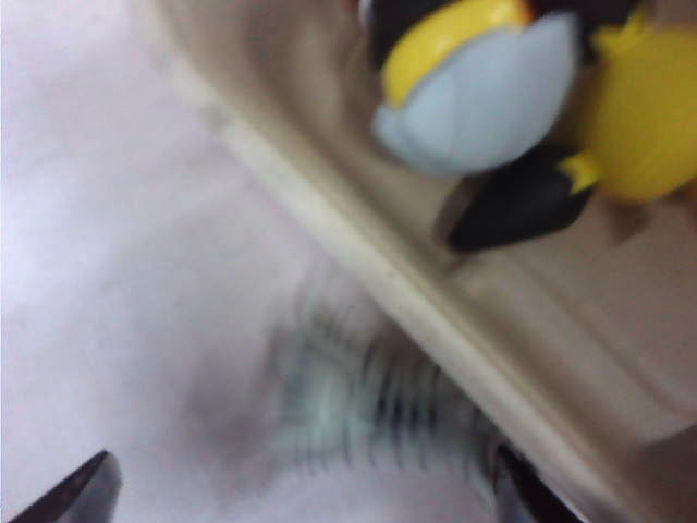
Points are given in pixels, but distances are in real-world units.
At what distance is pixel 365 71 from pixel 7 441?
0.13 m

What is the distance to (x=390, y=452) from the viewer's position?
11.6 centimetres

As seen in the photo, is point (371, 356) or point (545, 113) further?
point (371, 356)

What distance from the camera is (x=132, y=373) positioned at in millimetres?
120

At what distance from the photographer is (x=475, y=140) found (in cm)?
9.1

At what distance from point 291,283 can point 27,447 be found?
75 mm

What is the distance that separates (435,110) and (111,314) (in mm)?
91

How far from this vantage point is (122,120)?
0.13 m

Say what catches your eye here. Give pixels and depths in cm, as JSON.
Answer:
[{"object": "yellow doll", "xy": [643, 121], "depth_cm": 9.0}, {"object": "small grey-white striped doll", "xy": [359, 409], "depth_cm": 11.7}, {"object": "black doll", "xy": [523, 208], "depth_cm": 10.4}, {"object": "pale blue doll", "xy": [479, 98], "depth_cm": 8.7}]

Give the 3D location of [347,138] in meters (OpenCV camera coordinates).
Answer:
(-0.002, -0.030, 0.122)

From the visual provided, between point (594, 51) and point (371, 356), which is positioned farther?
point (371, 356)

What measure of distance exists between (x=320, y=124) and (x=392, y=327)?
0.05 metres

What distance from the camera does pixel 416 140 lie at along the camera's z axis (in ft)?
0.30

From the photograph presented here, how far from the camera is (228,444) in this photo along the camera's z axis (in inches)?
4.63

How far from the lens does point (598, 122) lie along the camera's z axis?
9.5 cm

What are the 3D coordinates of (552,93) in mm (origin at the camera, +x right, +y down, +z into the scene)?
(36, -30, 90)

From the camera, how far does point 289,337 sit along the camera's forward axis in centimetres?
12.0
